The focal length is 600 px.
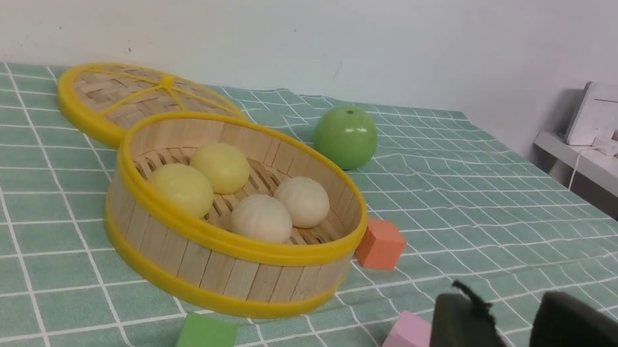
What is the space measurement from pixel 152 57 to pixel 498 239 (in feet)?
1.64

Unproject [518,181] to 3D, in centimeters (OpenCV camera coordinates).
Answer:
(33.6, 1.3, 99.2)

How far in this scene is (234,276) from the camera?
0.42 m

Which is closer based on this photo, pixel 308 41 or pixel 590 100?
pixel 308 41

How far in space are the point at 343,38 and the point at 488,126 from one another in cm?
50.0

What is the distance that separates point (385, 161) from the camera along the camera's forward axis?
0.85m

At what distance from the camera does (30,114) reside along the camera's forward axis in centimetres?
58.8

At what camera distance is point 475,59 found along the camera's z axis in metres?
1.17

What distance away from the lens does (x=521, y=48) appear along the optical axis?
1.22 meters

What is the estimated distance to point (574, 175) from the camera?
4.808 feet

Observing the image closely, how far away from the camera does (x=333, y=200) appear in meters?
0.58

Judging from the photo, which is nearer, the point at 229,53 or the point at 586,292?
the point at 586,292

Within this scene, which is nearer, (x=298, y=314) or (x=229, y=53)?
(x=298, y=314)

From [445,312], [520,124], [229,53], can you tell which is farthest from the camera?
[520,124]

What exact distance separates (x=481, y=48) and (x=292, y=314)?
84.4 cm

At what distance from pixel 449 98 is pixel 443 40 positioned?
14.6 cm

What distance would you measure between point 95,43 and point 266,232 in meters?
0.42

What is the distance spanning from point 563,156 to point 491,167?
0.53 m

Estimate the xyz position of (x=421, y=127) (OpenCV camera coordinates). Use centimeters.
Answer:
(19.6, -8.1, 106.6)

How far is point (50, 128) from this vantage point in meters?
0.58

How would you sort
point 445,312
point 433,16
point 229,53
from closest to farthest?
point 445,312
point 229,53
point 433,16

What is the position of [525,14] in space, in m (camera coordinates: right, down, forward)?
(0.406, -0.299, 1.169)

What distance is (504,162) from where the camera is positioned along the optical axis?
105.9cm
